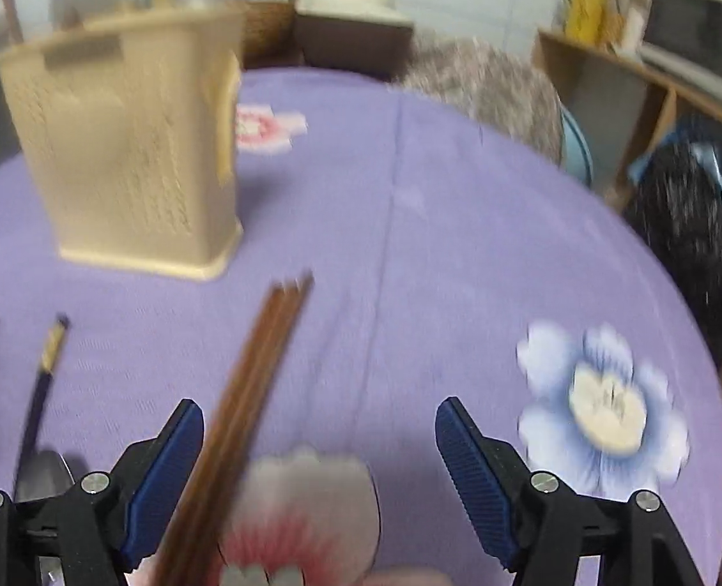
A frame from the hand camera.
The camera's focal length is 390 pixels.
Looking through the camera, the spot at 182,293 is about twenty-one centimetres away.
Of the spot at 262,74 and the spot at 568,496, the one with the larger depth is the spot at 262,74.
In camera coordinates, the spot at 195,331 has a depth of nineteen centimetres.
The spot at 620,106 and the spot at 262,74 are ninety-seven centimetres apart.
Going straight from the spot at 186,555 to the spot at 195,331 covers twelve centimetres.
Of the spot at 620,106 and the spot at 186,555, the more distant from the viewpoint is the spot at 620,106.
The camera is separated from the spot at 408,442 by seventeen centimetres.
